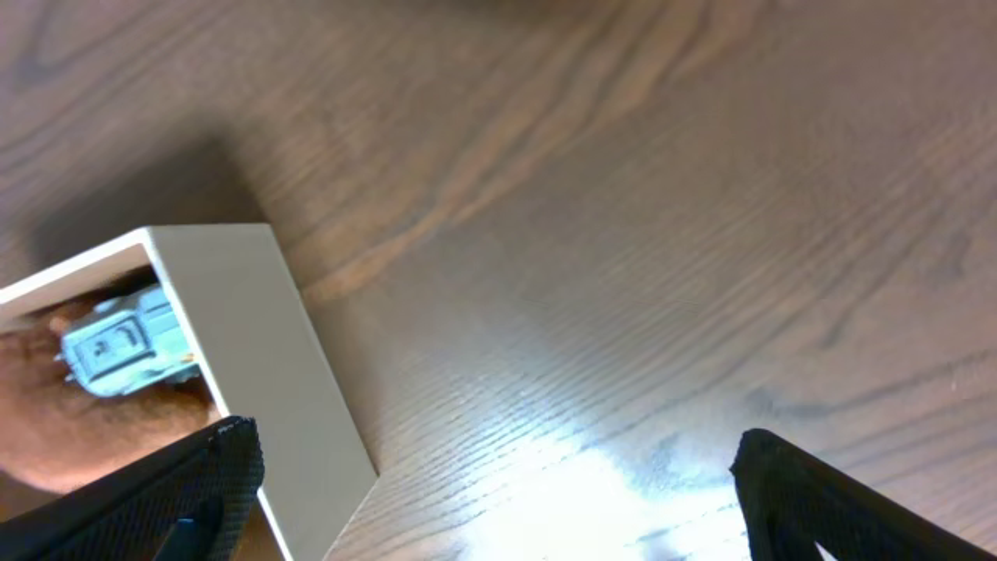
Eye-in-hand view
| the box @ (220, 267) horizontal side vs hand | left |
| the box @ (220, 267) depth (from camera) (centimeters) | 26.3 |
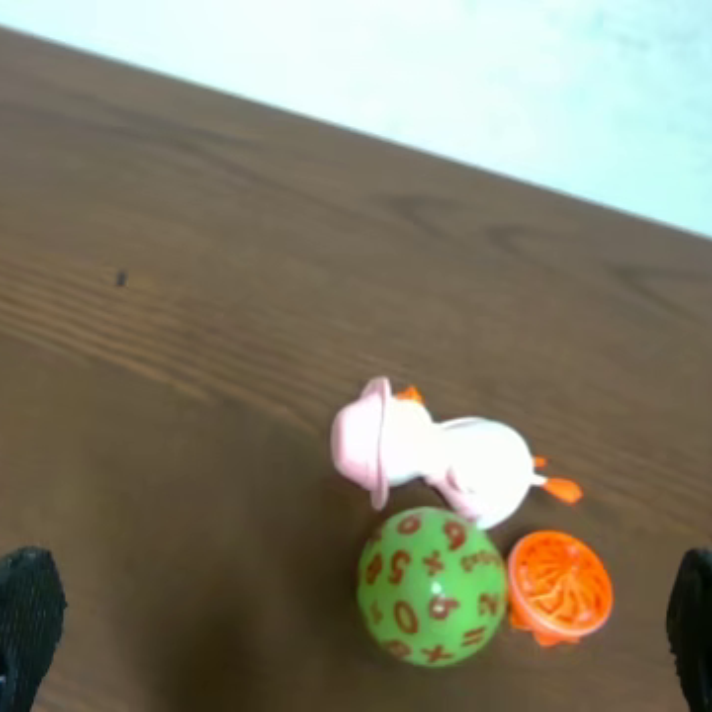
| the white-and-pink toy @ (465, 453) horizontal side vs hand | right |
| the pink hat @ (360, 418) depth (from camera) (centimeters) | 33.1 |
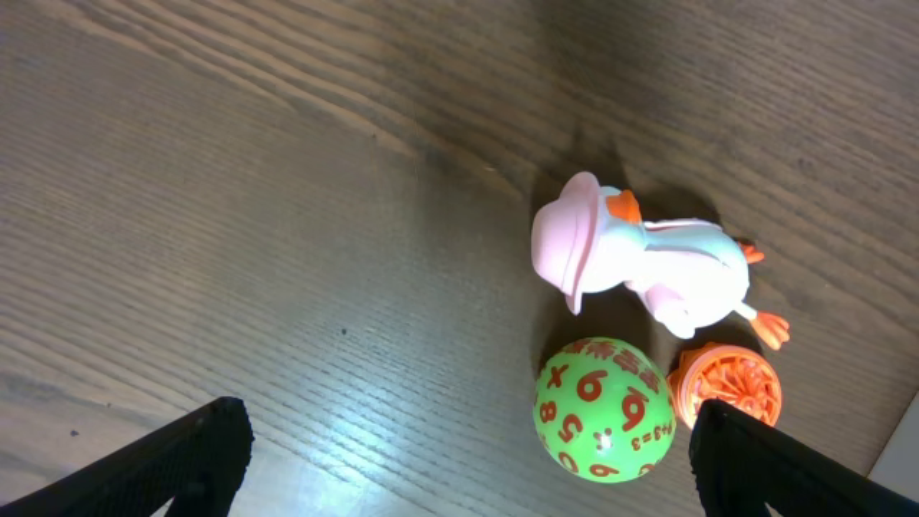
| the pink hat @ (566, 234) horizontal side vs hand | right |
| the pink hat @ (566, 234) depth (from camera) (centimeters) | 21.7 |
